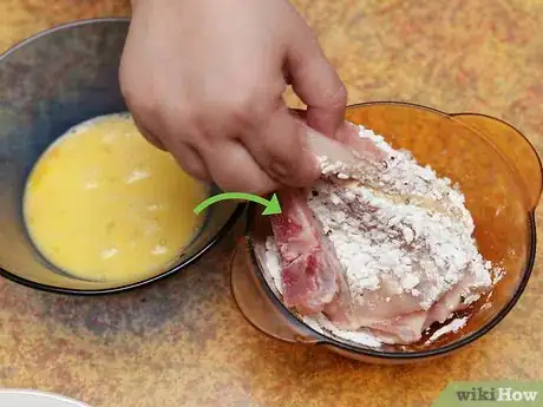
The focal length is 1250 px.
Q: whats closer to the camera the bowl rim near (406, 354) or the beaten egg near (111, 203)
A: the bowl rim
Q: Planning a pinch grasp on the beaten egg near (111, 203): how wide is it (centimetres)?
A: 11.2 centimetres
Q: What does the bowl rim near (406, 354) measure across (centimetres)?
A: 15.5 centimetres
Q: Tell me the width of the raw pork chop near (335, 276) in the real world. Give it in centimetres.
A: 10.7 centimetres
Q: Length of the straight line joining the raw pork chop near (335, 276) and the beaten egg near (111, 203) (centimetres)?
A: 18.1 centimetres
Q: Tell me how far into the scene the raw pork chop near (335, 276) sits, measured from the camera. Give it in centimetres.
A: 73.0 centimetres
